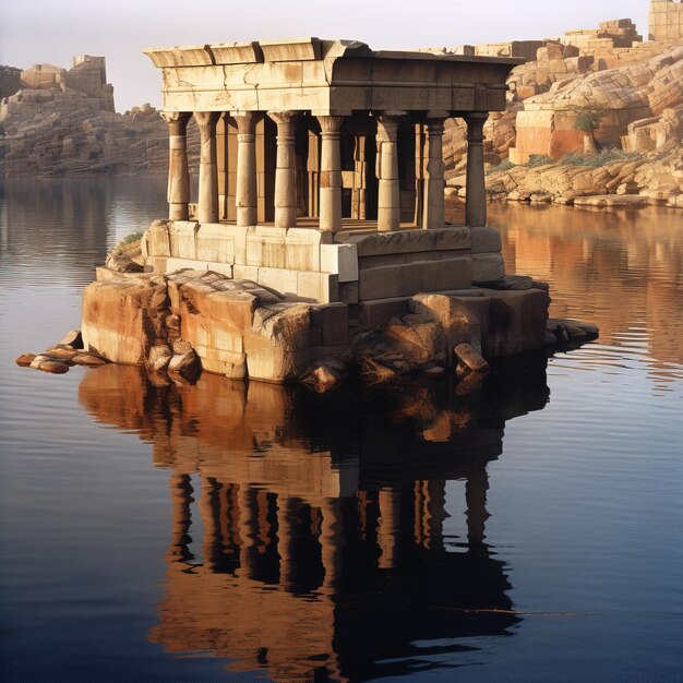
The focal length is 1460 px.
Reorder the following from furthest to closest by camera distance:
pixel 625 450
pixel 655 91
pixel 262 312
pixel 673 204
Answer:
pixel 655 91, pixel 673 204, pixel 262 312, pixel 625 450

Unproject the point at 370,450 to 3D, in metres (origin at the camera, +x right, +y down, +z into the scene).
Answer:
(0.40, 1.49, 20.02)

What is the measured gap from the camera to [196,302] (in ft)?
81.5

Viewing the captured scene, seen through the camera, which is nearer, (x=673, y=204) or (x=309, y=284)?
(x=309, y=284)

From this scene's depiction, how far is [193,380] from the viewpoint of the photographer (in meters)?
24.3

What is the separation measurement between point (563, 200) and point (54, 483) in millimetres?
49608

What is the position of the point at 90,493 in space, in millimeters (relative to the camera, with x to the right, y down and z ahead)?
(-3033, 1835, 17609)

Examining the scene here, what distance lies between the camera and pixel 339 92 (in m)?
25.1

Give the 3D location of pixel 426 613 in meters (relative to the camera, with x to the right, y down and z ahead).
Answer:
(0.80, 2.56, 13.75)

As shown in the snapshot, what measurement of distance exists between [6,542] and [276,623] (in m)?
3.76

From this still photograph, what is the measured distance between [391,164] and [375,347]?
3.67m

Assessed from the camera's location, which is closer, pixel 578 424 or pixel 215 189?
pixel 578 424

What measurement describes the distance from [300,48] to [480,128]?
183 inches

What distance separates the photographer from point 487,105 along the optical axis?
27.8 meters

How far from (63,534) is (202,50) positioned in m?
13.5

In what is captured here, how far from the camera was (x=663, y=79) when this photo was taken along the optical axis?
79.1 metres

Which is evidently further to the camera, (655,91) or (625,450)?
(655,91)

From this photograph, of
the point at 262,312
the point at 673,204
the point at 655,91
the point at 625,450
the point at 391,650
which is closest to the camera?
the point at 391,650

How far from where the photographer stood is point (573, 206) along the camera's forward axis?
63.3 meters

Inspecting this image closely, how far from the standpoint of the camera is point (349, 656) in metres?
12.8

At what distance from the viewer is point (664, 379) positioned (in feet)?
79.4

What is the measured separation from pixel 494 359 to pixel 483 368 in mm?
1251

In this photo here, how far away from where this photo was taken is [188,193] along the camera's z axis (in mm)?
29172
